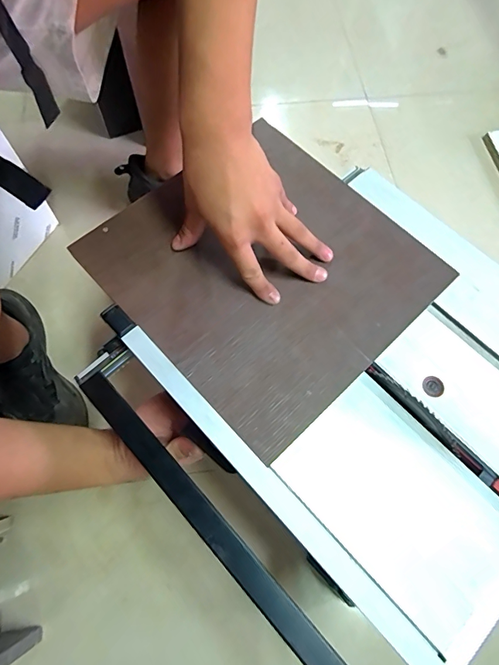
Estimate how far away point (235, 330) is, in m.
0.420
